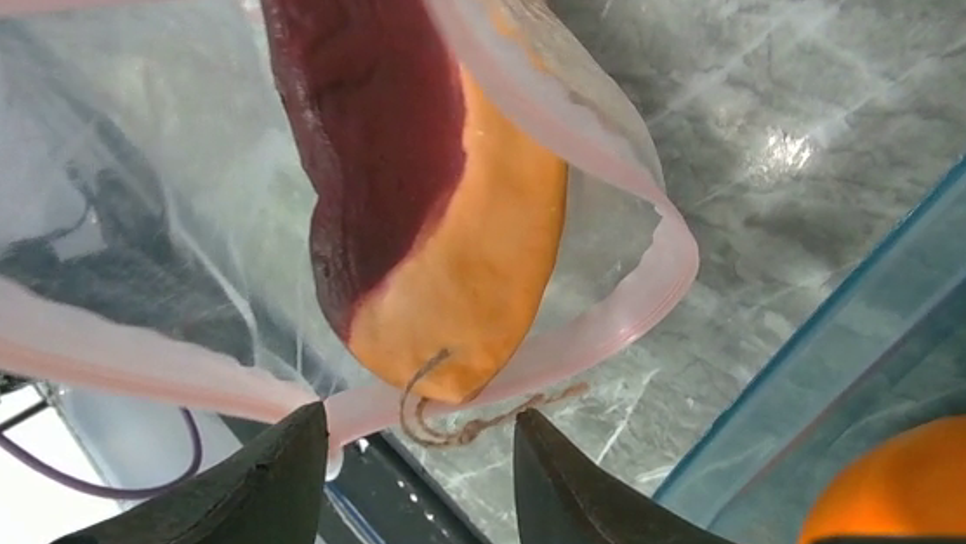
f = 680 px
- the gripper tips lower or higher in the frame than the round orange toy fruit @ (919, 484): higher
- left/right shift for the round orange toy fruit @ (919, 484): 10.7 centimeters right
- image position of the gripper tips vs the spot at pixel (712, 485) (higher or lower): higher
